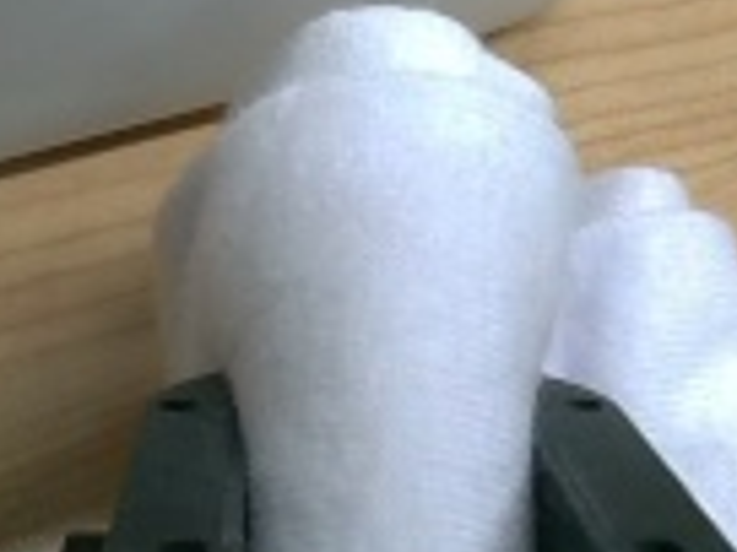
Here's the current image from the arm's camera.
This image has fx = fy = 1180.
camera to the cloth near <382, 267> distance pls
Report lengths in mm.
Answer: Close to 99 millimetres.
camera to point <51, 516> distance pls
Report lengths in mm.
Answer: Close to 188 millimetres.
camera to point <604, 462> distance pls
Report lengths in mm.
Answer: Close to 93 millimetres.
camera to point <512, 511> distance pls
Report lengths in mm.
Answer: Close to 91 millimetres.
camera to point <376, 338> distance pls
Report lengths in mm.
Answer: Close to 96 millimetres.
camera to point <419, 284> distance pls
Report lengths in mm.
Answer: Close to 99 millimetres.
